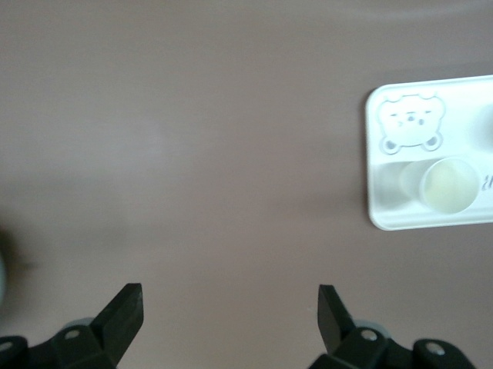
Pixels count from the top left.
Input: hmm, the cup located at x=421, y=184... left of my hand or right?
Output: right
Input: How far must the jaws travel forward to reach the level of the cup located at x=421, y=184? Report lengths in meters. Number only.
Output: 0.254
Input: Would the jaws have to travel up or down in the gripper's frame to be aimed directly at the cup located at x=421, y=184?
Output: up
